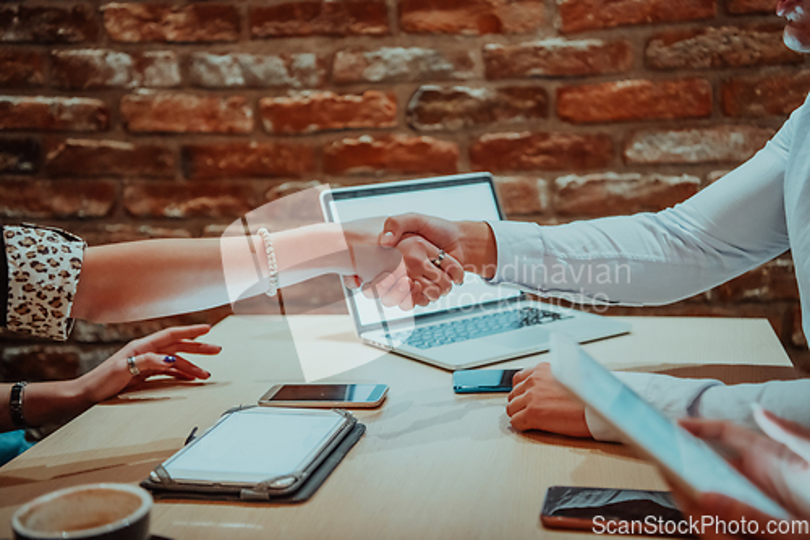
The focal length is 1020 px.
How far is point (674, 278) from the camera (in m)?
1.354
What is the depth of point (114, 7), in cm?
165.2
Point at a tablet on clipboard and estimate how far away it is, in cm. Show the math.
Position in the image: (652, 428)
Opposite edges: (551, 352), (788, 518)
Size in the image = sqrt((788 - 551)^2 + (518 - 352)^2) = 289 px
Real size: about 22.9 cm
Depth = focal length * real size / size in the image = 1020 * 22.9 / 289 = 80.8 cm
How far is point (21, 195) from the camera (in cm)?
170.7
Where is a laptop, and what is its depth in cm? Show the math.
Position in the image: (470, 302)
Opposite edges: (324, 192), (541, 351)
Size in the image = sqrt((541 - 324)^2 + (351 - 192)^2) = 269 px
Real size: about 37.3 cm
Depth = focal length * real size / size in the image = 1020 * 37.3 / 269 = 141.4 cm
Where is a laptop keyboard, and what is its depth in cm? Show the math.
Position in the image: (477, 326)
Opposite edges: (391, 338), (569, 315)
Size in the image = sqrt((569 - 391)^2 + (338 - 315)^2) = 179 px
Real size: about 24.3 cm
Depth = focal length * real size / size in the image = 1020 * 24.3 / 179 = 138.5 cm
